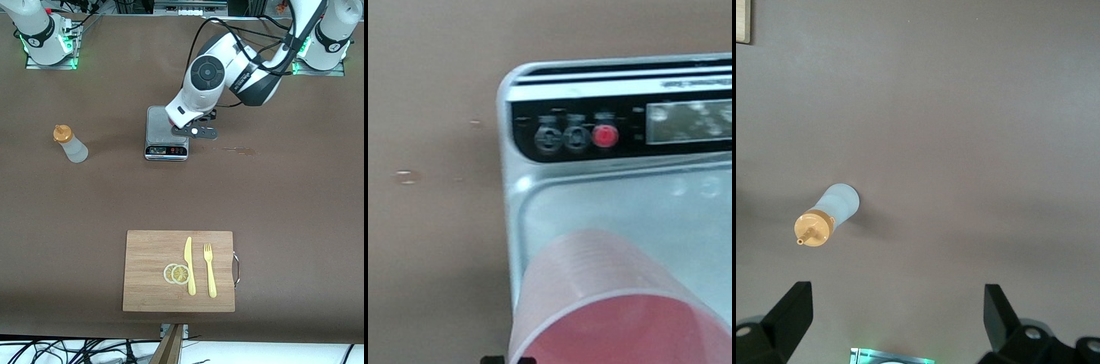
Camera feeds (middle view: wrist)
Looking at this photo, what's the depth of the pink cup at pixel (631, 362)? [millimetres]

219 millimetres

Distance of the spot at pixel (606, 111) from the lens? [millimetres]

246 millimetres

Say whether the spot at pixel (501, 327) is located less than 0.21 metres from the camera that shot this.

No

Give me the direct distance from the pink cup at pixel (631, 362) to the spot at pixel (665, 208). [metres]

0.08 metres

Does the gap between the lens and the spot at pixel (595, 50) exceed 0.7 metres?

No

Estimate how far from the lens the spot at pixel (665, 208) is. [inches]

10 inches

